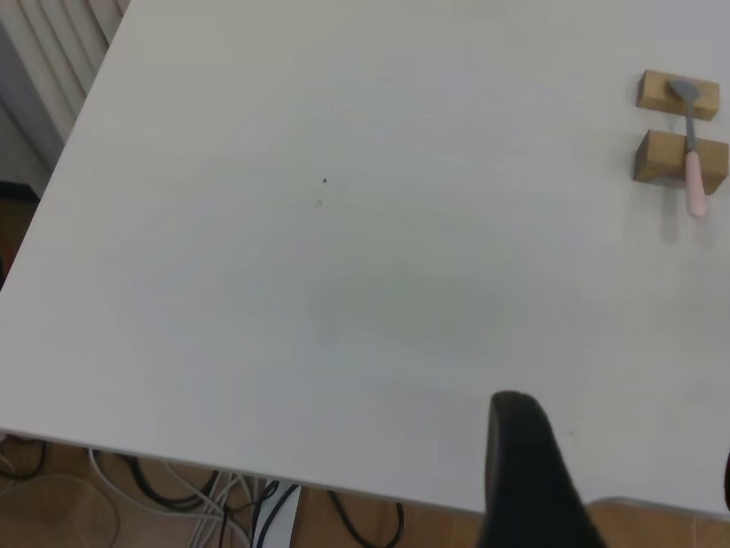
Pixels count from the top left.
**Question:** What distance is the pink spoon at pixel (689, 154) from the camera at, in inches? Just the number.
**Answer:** 21.5

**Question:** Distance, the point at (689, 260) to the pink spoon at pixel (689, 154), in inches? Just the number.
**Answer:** 3.3

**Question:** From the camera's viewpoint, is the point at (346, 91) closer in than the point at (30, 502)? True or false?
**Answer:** True

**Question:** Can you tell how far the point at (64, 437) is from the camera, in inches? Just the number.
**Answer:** 18.6

